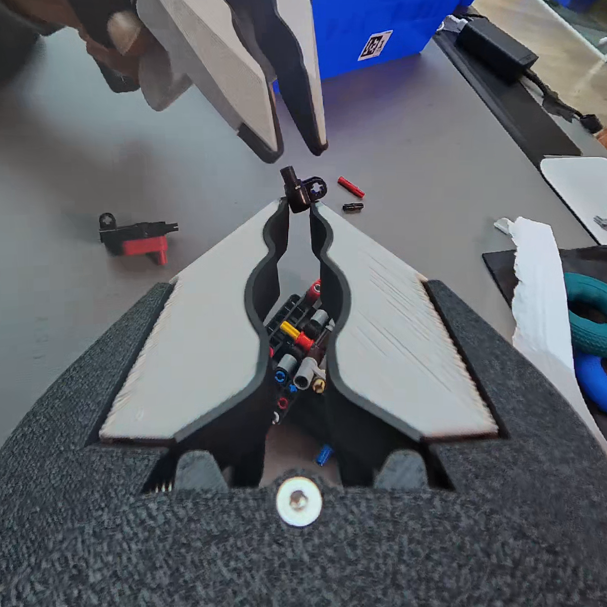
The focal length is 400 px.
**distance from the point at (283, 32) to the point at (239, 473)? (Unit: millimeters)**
185

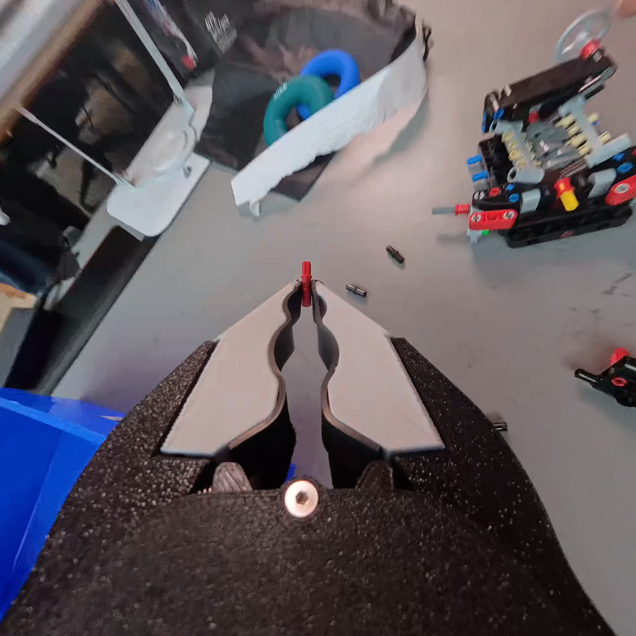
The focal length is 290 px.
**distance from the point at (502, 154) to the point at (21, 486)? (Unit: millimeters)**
494

